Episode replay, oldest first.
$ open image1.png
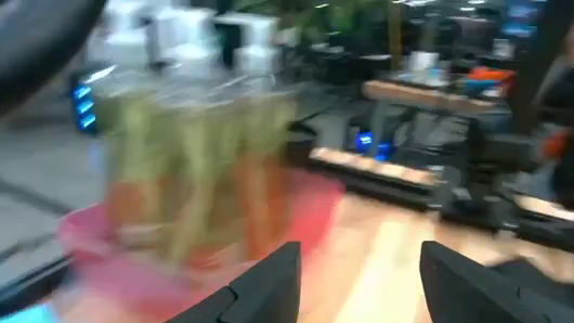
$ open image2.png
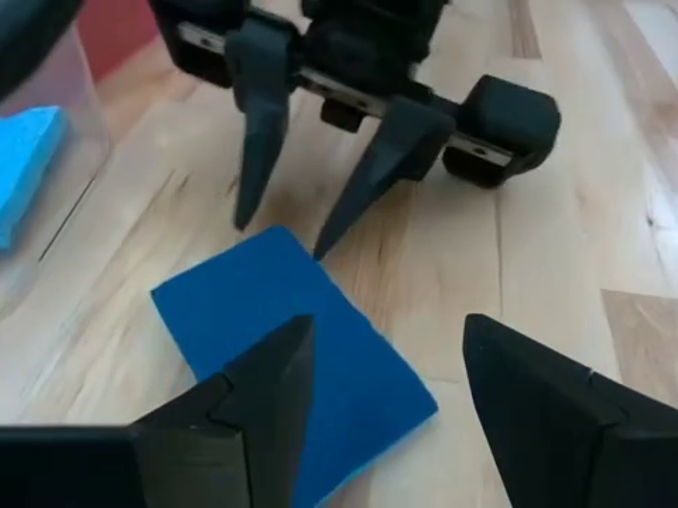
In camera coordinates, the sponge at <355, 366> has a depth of 161 mm.
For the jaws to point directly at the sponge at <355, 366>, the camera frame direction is down.
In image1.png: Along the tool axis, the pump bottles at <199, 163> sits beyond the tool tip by 162 mm.
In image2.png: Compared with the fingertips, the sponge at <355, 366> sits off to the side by 9 mm left.
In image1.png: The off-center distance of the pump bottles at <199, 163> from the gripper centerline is 111 mm left.
